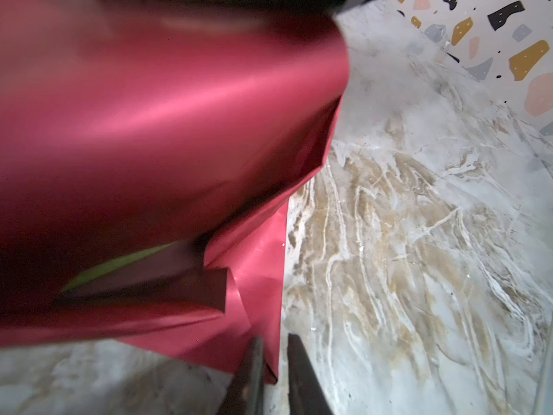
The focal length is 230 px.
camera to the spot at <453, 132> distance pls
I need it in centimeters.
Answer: Approx. 28 centimeters.
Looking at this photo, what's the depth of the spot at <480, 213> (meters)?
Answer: Approx. 0.22 meters.
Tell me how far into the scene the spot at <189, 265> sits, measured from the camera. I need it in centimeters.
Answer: Approx. 11 centimeters.
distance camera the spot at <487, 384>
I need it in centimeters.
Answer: Approx. 13 centimeters.
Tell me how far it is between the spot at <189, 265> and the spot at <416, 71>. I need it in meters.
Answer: Approx. 0.40 meters.
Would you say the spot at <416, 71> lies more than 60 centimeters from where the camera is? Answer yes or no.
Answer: No.
